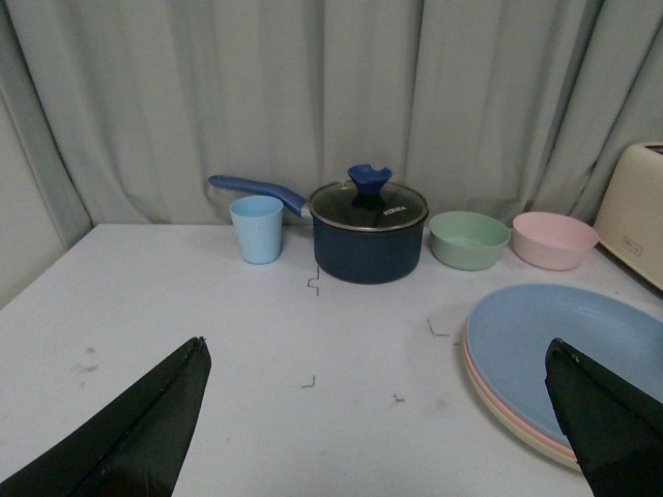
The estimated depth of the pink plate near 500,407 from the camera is 361 mm.
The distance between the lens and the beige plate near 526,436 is 339 mm.
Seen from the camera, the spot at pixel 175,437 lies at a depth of 84 mm.
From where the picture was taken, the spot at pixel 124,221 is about 717 mm away.
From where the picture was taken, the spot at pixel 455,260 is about 601 mm away.
